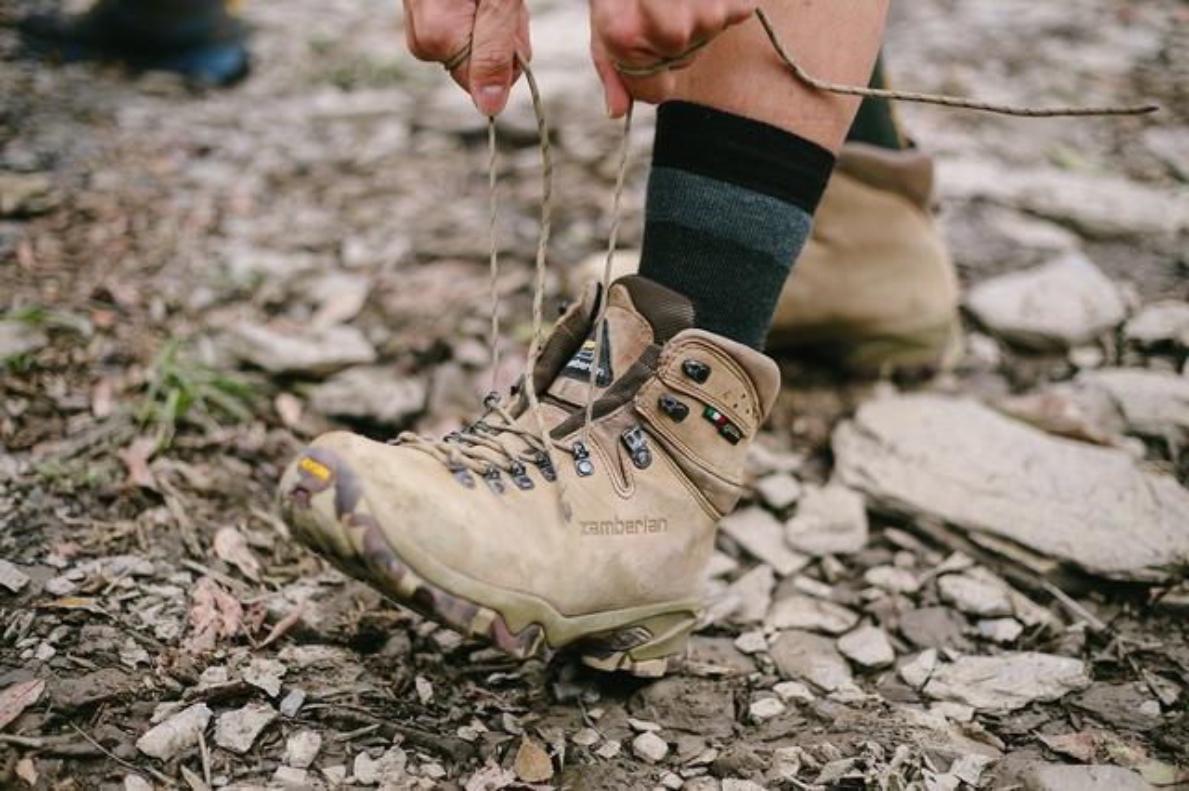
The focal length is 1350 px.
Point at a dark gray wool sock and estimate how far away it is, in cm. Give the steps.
Location: (729, 214)
Edges: (727, 114), (729, 337)
Apparent size = √((729 - 727)² + (337 - 114)²) = 223 px
Actual size ≈ 14.8 cm
Depth = focal length × actual size / apparent size = 1350 × 14.8 / 223 = 89.6 cm
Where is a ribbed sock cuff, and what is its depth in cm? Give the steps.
Location: (742, 153)
Edges: (656, 127), (827, 181)
Apparent size = √((827 - 656)² + (181 - 127)²) = 179 px
Actual size ≈ 11.7 cm
Depth = focal length × actual size / apparent size = 1350 × 11.7 / 179 = 88.2 cm
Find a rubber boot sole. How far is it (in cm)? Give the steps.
Location: (461, 596)
Edges: (279, 496), (677, 667)
Apparent size = √((677 - 279)² + (667 - 496)²) = 433 px
Actual size ≈ 25.4 cm
Depth = focal length × actual size / apparent size = 1350 × 25.4 / 433 = 79.2 cm
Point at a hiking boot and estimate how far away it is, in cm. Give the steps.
Location: (561, 511)
Edges: (346, 570), (770, 407)
Apparent size = √((770 - 346)² + (570 - 407)²) = 454 px
Actual size ≈ 28.8 cm
Depth = focal length × actual size / apparent size = 1350 × 28.8 / 454 = 85.6 cm
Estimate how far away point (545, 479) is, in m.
0.846
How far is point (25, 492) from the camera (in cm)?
98.7
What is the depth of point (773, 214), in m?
0.892
